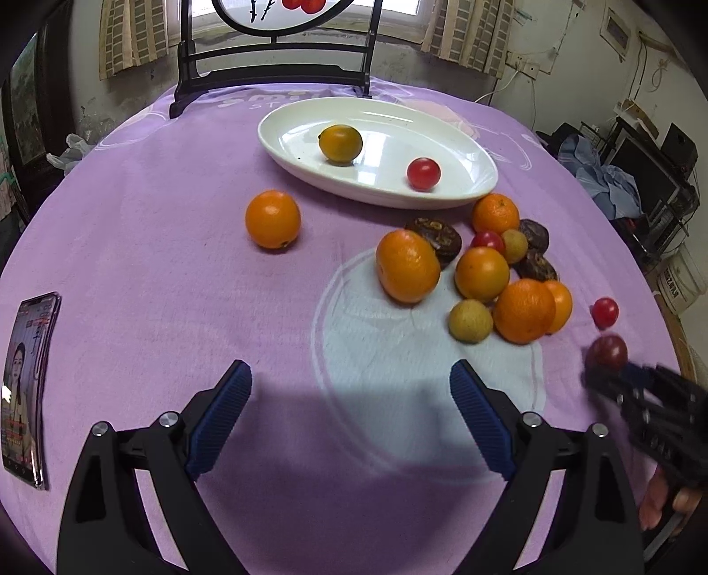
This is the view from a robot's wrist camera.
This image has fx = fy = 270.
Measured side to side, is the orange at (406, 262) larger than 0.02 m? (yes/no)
Yes
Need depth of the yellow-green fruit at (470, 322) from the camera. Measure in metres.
That's 0.146 m.
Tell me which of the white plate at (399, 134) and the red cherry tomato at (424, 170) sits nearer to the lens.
The red cherry tomato, it seems.
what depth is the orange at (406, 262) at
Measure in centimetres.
14.4 cm, roughly.
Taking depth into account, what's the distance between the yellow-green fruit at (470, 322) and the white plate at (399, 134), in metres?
~0.273 m
